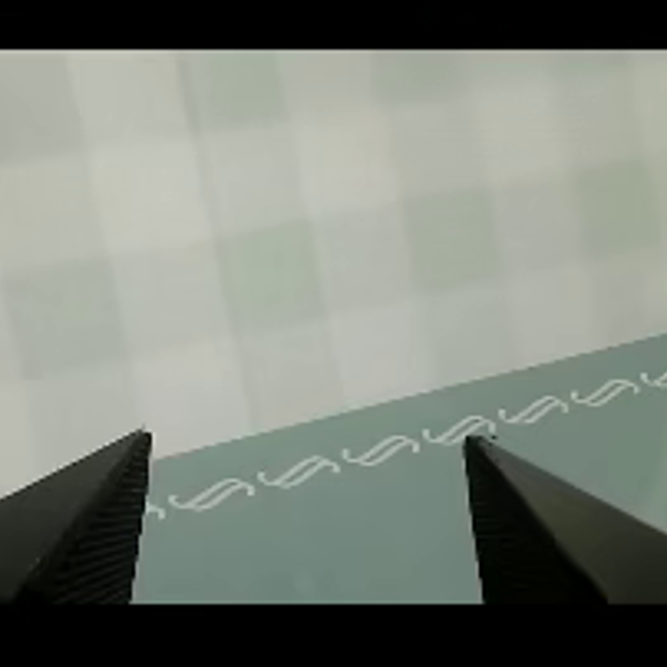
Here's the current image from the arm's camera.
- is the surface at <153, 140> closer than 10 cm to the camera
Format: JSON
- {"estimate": false}
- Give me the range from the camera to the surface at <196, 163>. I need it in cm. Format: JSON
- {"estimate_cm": 30.6}
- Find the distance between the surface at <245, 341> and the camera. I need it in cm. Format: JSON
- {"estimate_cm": 31.0}
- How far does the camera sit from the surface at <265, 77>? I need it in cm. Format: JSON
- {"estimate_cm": 31.3}
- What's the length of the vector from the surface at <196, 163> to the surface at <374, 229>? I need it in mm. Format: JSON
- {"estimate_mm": 76}
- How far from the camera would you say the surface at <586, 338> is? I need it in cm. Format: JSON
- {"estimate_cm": 34.9}
